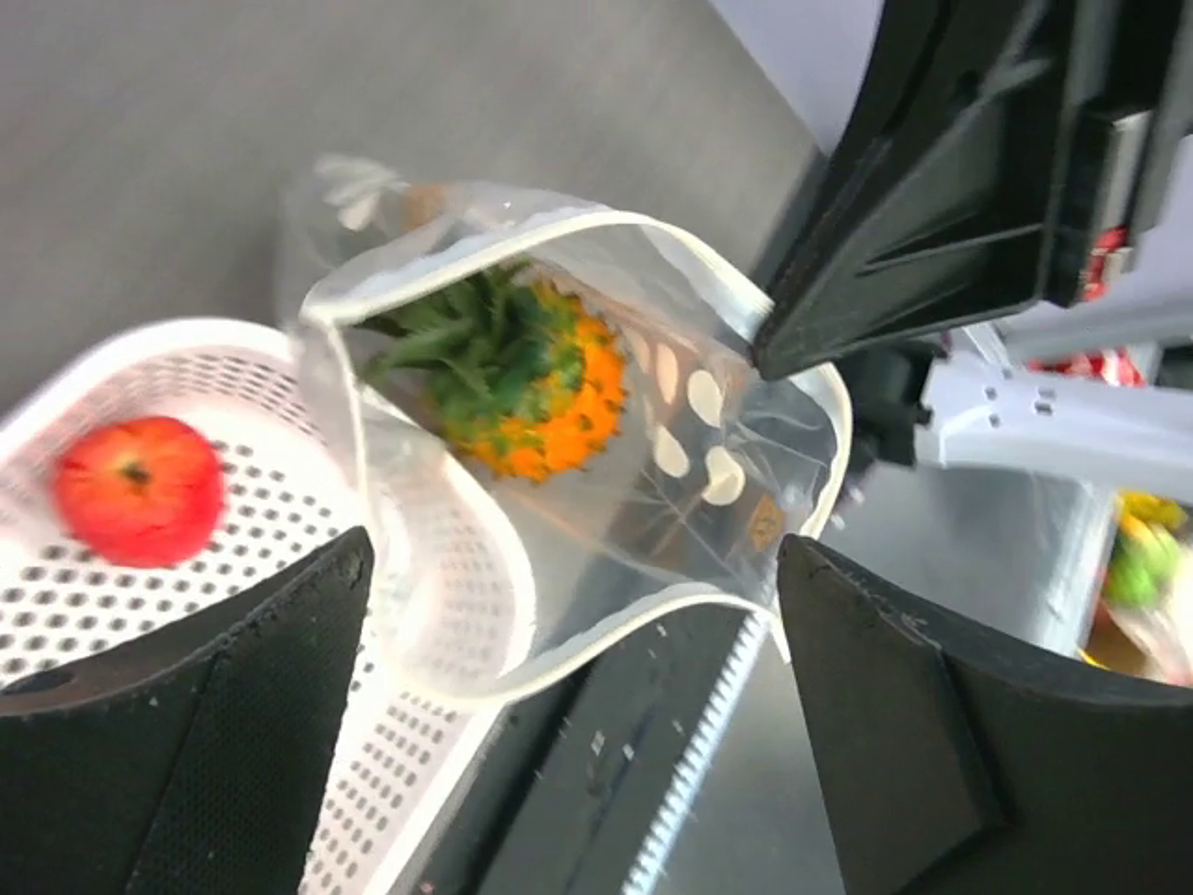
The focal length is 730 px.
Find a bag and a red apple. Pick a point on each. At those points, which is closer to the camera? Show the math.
Bag: pixel (511, 577), depth: about 37.6 cm
Red apple: pixel (138, 483), depth: about 30.5 cm
Depths: 30.5 < 37.6
Closer: red apple
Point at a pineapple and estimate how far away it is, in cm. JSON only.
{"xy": [524, 368], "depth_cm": 32.7}
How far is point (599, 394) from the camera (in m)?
0.362
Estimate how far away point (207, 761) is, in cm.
8.3
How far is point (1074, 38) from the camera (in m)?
0.157
